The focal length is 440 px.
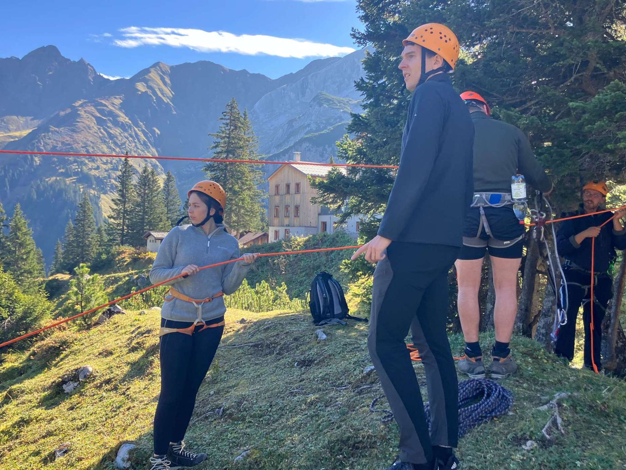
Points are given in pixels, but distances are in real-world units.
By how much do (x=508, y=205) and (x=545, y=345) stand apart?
10.3 feet

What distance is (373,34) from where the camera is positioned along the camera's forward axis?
39.4 ft

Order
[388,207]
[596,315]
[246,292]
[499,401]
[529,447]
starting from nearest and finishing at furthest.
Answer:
[388,207]
[529,447]
[499,401]
[596,315]
[246,292]

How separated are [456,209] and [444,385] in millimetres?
1125

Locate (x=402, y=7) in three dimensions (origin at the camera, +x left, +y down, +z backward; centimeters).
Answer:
(-232, -587, -1144)

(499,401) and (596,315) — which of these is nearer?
(499,401)

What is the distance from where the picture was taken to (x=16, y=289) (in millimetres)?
21360

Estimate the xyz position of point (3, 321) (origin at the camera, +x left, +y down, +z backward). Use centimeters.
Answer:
(1411, 394, -2047)

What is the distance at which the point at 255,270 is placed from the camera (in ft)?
116

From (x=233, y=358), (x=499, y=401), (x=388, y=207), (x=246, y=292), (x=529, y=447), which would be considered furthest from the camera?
(x=246, y=292)

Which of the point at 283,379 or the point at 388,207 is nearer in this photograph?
the point at 388,207

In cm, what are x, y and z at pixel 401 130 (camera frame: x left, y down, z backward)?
(-195, -230, -979)

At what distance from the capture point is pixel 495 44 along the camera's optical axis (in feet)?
21.6

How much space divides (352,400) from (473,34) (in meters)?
5.56

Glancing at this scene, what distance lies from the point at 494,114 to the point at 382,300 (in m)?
4.08

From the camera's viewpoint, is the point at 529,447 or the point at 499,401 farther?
the point at 499,401

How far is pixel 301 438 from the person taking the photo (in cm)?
403

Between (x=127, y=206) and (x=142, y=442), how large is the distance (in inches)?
2396

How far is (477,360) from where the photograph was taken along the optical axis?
4290mm

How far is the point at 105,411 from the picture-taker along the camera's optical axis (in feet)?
24.2

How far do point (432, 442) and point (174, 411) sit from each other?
2195mm

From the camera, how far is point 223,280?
13.9 feet

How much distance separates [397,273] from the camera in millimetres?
2501
